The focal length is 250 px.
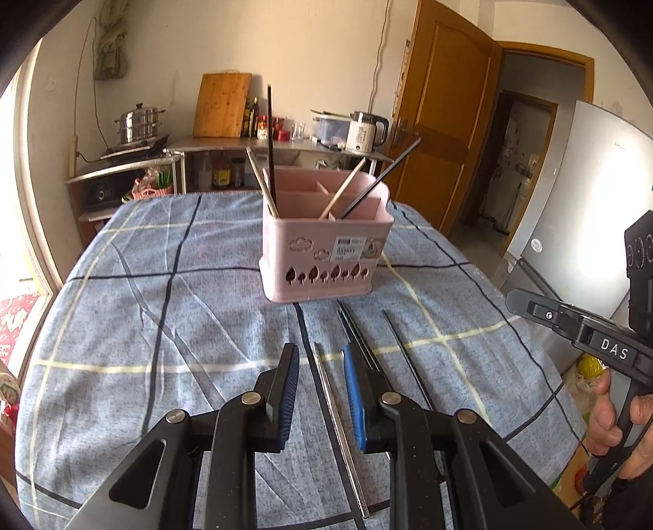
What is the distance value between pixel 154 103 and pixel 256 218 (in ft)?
4.81

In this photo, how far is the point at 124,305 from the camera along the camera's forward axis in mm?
240

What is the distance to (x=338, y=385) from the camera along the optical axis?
227 mm

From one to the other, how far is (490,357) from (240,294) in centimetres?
34.1

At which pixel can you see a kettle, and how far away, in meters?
(365, 131), 1.106 meters

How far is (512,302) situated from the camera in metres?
0.15

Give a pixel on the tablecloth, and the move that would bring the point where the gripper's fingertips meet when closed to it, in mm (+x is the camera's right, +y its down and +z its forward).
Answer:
(163, 326), offset (-178, 11, 105)

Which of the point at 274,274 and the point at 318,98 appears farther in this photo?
the point at 318,98

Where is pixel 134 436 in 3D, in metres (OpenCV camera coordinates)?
(-0.162, 0.129, 0.139)

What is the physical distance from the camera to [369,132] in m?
1.11

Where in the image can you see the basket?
[326, 244]

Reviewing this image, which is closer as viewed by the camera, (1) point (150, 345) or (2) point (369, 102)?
(1) point (150, 345)

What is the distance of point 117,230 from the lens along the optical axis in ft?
1.18

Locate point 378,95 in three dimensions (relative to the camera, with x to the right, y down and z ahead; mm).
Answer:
(380, -1313, 1338)

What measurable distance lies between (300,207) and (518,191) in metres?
4.17

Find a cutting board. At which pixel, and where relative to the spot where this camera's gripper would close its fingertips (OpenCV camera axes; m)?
(221,105), offset (-0.606, -1.106, 0.985)

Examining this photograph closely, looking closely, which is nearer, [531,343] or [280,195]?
[280,195]

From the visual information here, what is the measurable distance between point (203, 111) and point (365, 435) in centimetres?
167.7

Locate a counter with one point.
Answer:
[244,144]

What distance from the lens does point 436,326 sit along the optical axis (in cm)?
30.7

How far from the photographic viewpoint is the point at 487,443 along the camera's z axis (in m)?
0.05

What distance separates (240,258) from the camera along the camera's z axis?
352 mm
